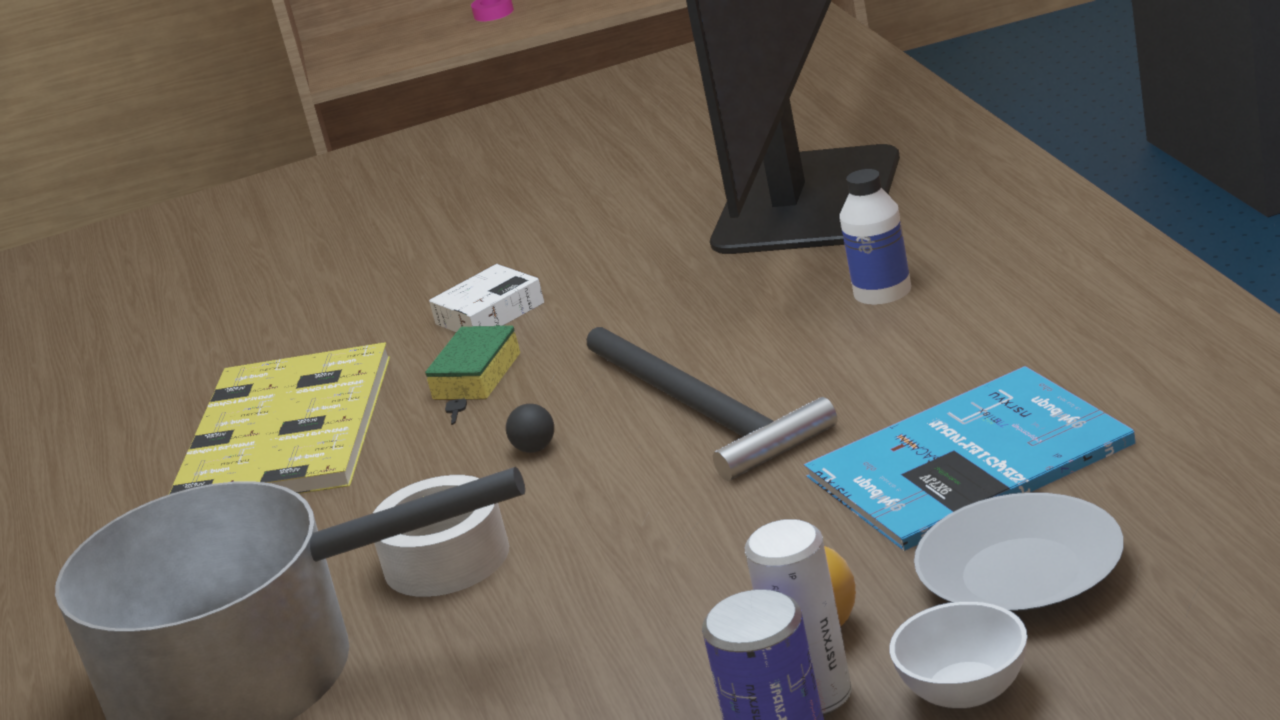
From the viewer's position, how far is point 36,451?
2.184 metres

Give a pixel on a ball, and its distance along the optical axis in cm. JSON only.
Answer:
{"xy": [530, 428], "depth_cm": 195.8}

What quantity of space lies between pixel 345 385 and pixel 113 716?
50.9cm

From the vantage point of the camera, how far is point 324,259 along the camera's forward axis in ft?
8.051

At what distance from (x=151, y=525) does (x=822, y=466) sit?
1.767ft

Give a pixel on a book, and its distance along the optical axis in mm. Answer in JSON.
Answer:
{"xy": [288, 422], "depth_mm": 2093}

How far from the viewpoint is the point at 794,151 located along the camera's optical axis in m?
2.313

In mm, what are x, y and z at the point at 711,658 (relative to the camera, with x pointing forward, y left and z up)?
(1478, -46, -194)

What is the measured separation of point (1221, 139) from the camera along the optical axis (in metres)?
3.503

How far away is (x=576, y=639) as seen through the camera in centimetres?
171.5

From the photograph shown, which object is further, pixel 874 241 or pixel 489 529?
pixel 874 241

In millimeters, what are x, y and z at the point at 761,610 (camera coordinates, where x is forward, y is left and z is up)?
(1482, -79, -163)

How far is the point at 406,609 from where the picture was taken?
1.801 meters

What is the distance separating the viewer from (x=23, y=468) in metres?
2.158

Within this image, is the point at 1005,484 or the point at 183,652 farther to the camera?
the point at 1005,484

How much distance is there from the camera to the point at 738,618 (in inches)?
58.24

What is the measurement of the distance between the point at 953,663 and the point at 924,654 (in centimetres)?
2.1

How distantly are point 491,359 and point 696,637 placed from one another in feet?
1.620

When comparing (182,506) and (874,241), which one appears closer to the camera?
(182,506)
